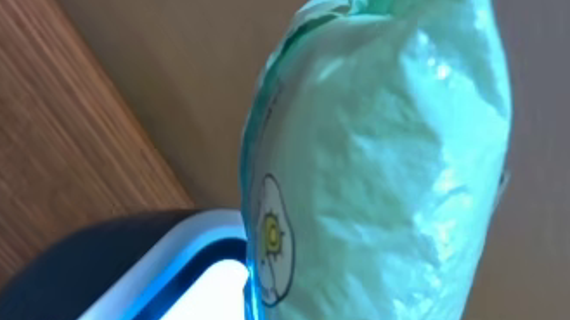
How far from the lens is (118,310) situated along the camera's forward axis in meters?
0.138

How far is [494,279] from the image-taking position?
0.241 m

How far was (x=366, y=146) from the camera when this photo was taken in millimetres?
63

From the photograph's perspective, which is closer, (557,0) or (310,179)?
(310,179)

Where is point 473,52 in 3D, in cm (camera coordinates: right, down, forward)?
(2.2, -1.2, 6.3)

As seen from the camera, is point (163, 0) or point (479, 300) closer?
point (163, 0)

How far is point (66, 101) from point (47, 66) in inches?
0.55

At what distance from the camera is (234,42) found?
21.8 cm

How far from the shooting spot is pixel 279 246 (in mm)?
69

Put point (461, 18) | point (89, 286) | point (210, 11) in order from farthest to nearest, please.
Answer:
point (210, 11) > point (89, 286) > point (461, 18)

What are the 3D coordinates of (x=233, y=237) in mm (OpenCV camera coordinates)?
(-14, 22, 157)

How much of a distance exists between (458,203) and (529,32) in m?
0.131

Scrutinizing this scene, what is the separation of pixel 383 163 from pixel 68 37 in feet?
0.656

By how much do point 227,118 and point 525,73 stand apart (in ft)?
0.395

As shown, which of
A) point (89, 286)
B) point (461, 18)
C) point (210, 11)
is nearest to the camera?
point (461, 18)

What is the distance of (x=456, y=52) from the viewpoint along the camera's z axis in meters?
0.063

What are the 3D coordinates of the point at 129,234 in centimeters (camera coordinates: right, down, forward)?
(-4.3, 2.1, 16.3)

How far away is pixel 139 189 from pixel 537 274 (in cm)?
17.6

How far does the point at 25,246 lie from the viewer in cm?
20.6

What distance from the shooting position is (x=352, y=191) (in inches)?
2.53

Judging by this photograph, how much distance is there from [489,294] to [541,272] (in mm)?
28

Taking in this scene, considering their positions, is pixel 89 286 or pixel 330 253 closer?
pixel 330 253

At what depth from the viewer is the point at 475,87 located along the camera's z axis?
0.064m
